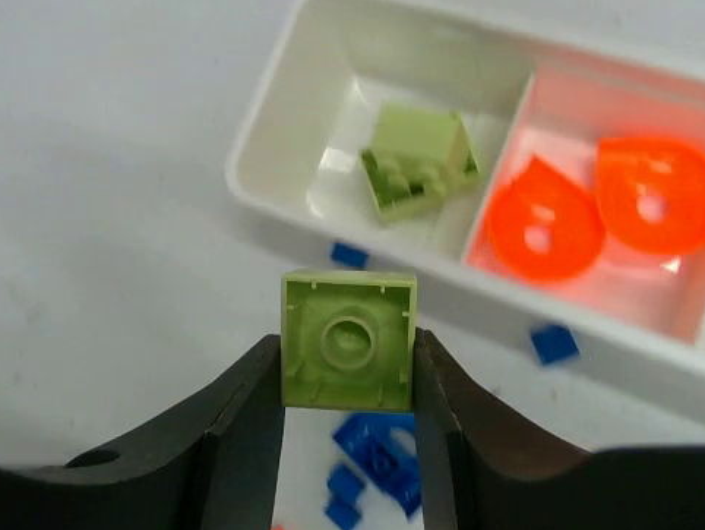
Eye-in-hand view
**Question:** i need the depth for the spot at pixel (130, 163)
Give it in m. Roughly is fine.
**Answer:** Approx. 0.32 metres.

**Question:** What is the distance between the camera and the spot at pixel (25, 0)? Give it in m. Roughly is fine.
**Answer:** Approx. 0.36 metres.

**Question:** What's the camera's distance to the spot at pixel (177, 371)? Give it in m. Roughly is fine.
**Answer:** Approx. 0.29 metres.

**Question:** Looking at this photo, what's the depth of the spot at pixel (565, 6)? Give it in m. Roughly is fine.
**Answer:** Approx. 0.27 metres.

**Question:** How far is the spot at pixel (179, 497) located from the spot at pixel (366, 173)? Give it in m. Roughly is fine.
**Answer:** Approx. 0.23 metres.

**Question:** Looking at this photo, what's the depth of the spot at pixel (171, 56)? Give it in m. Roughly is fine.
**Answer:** Approx. 0.32 metres.

